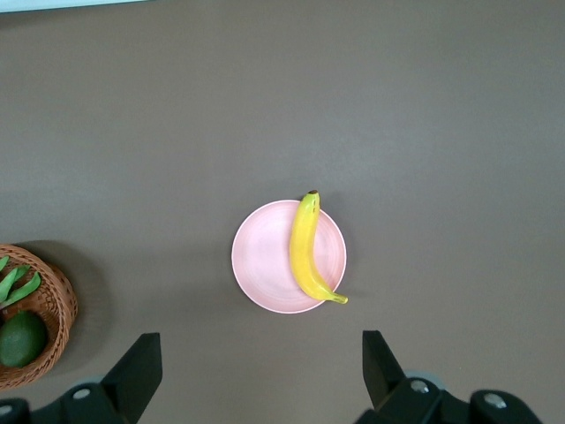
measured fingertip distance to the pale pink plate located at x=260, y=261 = 44 centimetres
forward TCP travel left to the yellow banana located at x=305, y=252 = 41 centimetres
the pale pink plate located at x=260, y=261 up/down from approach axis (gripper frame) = down by 8 centimetres
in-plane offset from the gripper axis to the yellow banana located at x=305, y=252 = right by 5 centimetres, down by 5 centimetres
